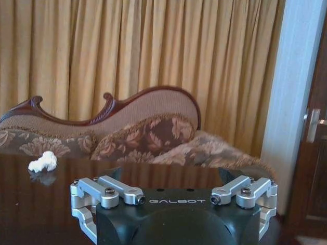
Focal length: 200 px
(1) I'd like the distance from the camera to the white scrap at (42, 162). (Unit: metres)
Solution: Depth: 0.453 metres.
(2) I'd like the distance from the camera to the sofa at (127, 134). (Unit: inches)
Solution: Its depth is about 58.5 inches.
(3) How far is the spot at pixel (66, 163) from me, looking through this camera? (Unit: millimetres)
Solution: Around 507 millimetres.
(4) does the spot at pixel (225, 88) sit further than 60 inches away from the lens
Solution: yes
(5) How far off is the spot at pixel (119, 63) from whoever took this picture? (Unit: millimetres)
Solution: It's 2170 millimetres away.
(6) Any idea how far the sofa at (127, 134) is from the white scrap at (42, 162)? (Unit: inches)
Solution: About 40.7 inches, straight-line.
